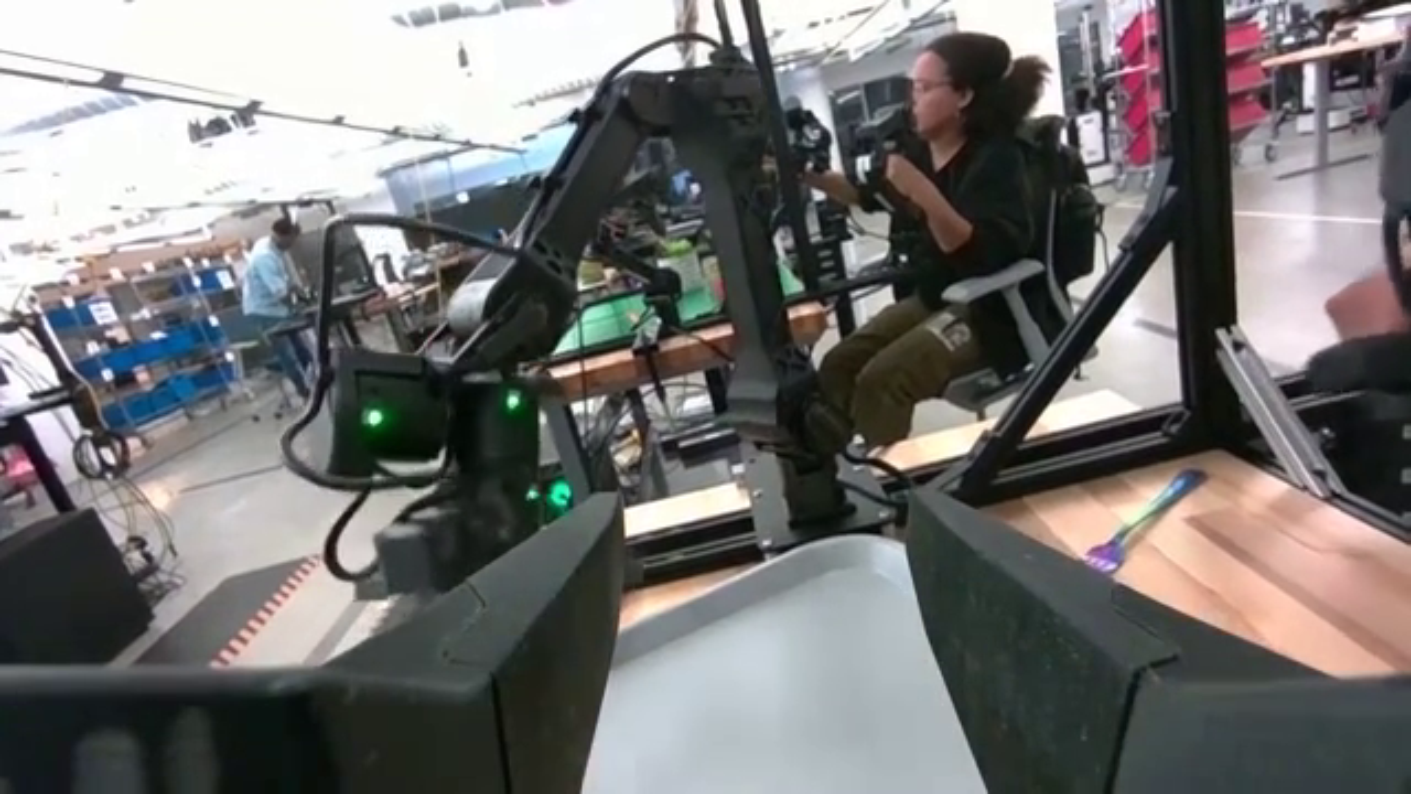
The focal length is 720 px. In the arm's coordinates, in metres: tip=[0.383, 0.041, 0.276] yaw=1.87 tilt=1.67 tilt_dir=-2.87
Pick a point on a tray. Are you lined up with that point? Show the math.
Tray: at (781, 698)
Where the gripper would land, going straight down: below the picture
Offset right in the picture ~ -0.034 m
Offset up in the picture ~ 0.322 m
Picture right, in the arm's axes = (cos(yaw), sin(yaw)) = (cos(1.87), sin(1.87)) = (-0.295, 0.956)
Picture up, in the arm's axes = (-sin(yaw), cos(yaw)) = (-0.956, -0.295)
Move = offset right * picture right + offset up * picture up = -0.034 * (-0.295, 0.956) + 0.322 * (-0.956, -0.295) = (-0.298, -0.127) m
Target = tip + move = (0.383, 0.041) + (-0.298, -0.127) = (0.085, -0.086) m
Length of the move = sqrt((-0.298)**2 + (-0.127)**2) = 0.324 m
Lined up (within 0.02 m)? 0.324 >= 0.02, so no
